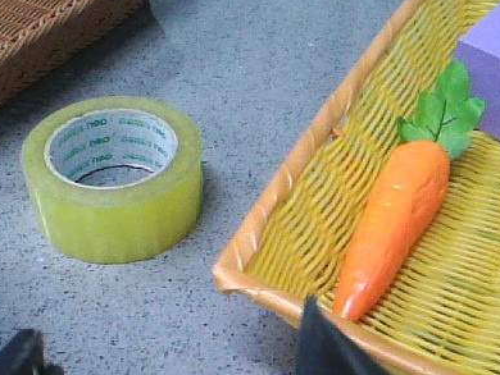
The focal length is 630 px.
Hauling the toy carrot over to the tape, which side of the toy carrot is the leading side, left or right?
left
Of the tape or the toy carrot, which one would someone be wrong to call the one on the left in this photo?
the toy carrot
